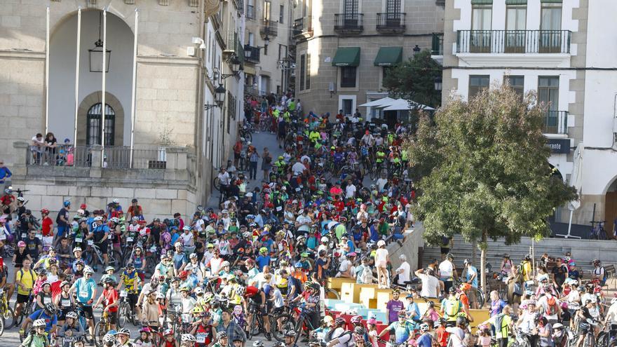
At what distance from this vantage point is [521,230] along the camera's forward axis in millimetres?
38688

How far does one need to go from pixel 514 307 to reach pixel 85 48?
17.6 m

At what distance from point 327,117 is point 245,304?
34.3 meters

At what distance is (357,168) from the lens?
5222 cm

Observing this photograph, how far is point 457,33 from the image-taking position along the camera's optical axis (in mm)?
49719

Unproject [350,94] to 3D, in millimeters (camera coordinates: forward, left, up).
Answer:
(74188, -2305, 4266)

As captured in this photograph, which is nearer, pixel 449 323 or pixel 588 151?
pixel 449 323

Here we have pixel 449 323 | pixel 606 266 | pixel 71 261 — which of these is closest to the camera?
pixel 449 323

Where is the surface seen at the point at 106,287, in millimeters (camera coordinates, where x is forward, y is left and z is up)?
(28953, 4274, -2408)

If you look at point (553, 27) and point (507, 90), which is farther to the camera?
point (553, 27)

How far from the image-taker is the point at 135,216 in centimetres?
3831

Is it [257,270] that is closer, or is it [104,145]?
[257,270]

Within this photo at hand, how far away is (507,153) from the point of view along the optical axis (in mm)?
38969

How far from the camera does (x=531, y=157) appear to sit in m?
39.2

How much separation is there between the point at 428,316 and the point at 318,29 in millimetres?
46667

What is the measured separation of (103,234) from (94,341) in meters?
7.95

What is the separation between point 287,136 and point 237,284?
29.3 meters

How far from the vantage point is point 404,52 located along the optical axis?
7250 cm

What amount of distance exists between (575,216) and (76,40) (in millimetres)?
18528

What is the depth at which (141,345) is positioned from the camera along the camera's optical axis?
79.7ft

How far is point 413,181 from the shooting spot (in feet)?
138

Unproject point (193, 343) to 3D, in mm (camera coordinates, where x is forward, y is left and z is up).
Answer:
(25672, 2155, -3203)

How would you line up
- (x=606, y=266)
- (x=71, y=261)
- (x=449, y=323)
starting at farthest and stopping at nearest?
(x=606, y=266)
(x=71, y=261)
(x=449, y=323)
